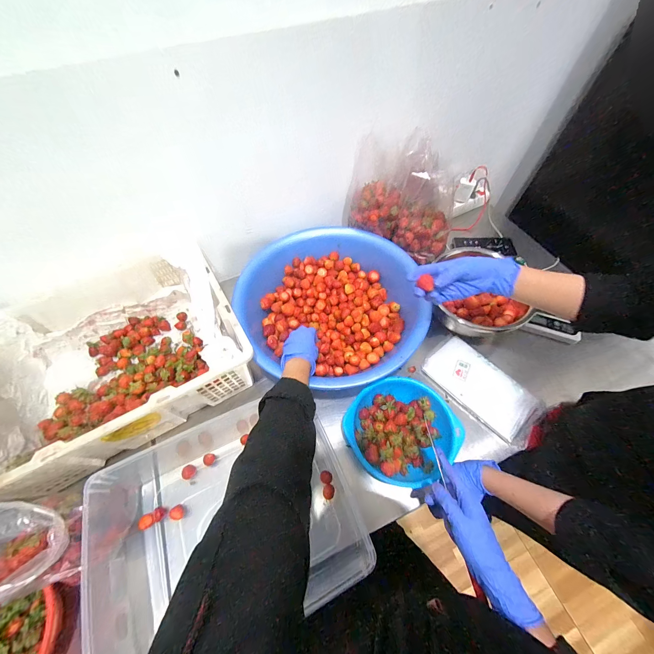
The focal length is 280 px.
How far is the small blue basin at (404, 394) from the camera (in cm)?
53.5
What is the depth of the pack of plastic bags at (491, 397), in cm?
60.0
